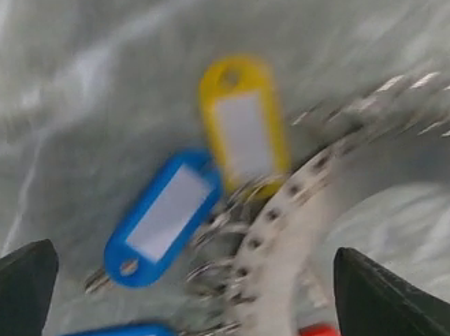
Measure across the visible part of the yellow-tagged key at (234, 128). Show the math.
Physical size: about 2.5 cm
Edges: (207, 134), (281, 119)
Size in pixels = sqrt((281 - 207)^2 + (134 - 119)^2) = 76 px
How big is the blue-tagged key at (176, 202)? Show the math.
Physical size: about 5.2 cm
Edges: (115, 282), (211, 157)
Size in pixels = sqrt((211 - 115)^2 + (282 - 157)^2) = 158 px
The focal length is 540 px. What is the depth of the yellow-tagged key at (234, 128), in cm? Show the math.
Distance = focal length * physical size / size in pixels = 540 * 2.5 / 76 = 17.8 cm
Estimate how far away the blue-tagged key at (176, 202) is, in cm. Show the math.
Distance = focal length * physical size / size in pixels = 540 * 5.2 / 158 = 17.8 cm
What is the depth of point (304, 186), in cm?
19.0
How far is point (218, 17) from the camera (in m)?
0.16
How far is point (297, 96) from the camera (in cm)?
17.7
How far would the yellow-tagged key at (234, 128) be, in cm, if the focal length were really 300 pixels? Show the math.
Distance = focal length * physical size / size in pixels = 300 * 2.5 / 76 = 9.9 cm
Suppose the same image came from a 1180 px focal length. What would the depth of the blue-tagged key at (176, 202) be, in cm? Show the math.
Distance = focal length * physical size / size in pixels = 1180 * 5.2 / 158 = 38.8 cm
